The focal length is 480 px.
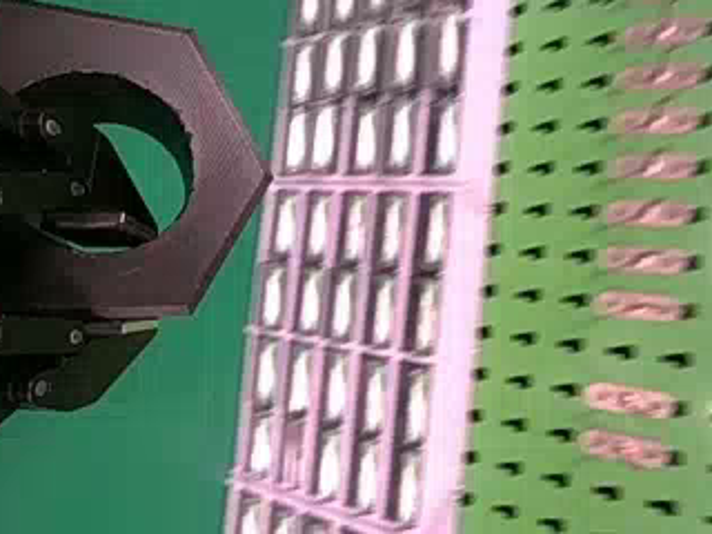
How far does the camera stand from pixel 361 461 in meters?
0.464

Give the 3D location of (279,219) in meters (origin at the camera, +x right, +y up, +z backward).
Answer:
(-0.085, 0.053, -0.529)

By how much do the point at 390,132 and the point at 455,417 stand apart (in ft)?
1.000

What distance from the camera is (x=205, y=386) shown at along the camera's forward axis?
0.488m

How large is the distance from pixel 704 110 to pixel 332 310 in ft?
1.433

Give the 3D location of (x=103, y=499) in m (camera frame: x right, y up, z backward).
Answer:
(-0.215, -0.198, -0.400)

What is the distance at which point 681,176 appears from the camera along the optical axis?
1.640 ft

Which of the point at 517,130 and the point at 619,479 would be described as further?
the point at 517,130

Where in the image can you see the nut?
(228,176)

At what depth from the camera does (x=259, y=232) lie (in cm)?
54.1

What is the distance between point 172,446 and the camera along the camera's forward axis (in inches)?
17.92

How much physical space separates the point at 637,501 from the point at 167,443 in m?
0.476

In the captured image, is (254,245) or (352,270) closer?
(352,270)

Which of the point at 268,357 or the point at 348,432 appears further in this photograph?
the point at 268,357

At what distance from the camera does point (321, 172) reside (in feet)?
1.674

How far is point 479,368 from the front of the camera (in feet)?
1.881

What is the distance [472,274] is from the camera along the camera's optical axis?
531mm

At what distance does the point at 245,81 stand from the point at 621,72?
413 mm
